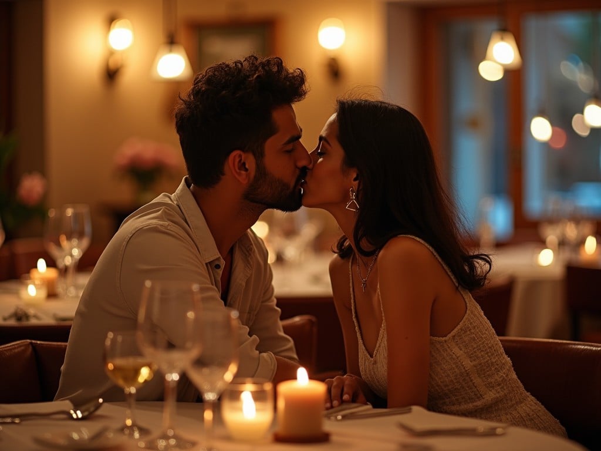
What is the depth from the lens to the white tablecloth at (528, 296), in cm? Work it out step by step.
Edge pixels: (528, 243), (528, 337)
True span across the view: about 35.7 cm
Span in pixels = 337 - 243 = 94 px
Focal length: about 1240 px
Depth = focal length * true span / span in pixels = 1240 * 35.7 / 94 = 470.9 cm
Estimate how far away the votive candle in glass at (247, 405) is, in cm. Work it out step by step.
Edge pixels: (247, 378), (247, 441)
True span across the view: about 9.5 cm
Span in pixels = 441 - 378 = 63 px
Depth = focal length * true span / span in pixels = 1240 * 9.5 / 63 = 187.0 cm
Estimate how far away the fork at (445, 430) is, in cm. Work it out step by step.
Edge pixels: (401, 429), (505, 432)
True span across the view: about 15.9 cm
Span in pixels = sqrt((505 - 401)^2 + (432 - 429)^2) = 104 px
Depth = focal length * true span / span in pixels = 1240 * 15.9 / 104 = 189.6 cm
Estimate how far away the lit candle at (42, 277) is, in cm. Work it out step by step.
Edge pixels: (32, 268), (57, 295)
True span across the view: about 10.8 cm
Span in pixels = sqrt((57 - 32)^2 + (295 - 268)^2) = 37 px
Depth = focal length * true span / span in pixels = 1240 * 10.8 / 37 = 361.9 cm
